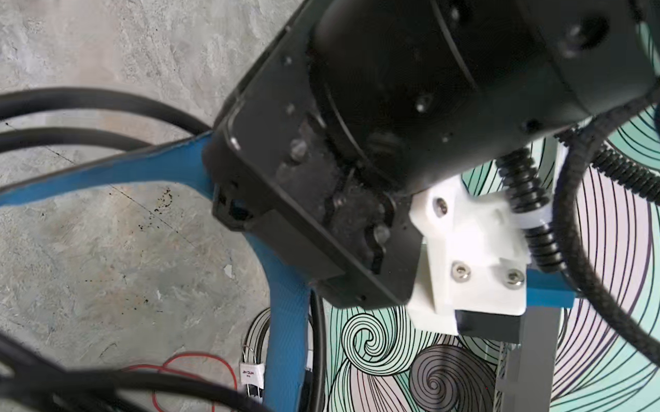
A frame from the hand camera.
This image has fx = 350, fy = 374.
From the camera's viewpoint, the closer of the point at (287, 229) and the point at (208, 372) is the point at (287, 229).
Looking through the camera, the point at (530, 76) is about sixty-nine millimetres away.
The distance from the camera to the point at (377, 386) comes out to seven hundred four millimetres.
Relative to the camera, the point at (541, 106) sits at a depth of seventy-four millimetres.
In terms of distance to the camera, between the point at (525, 304) and the point at (314, 160) the larger belongs to the point at (525, 304).
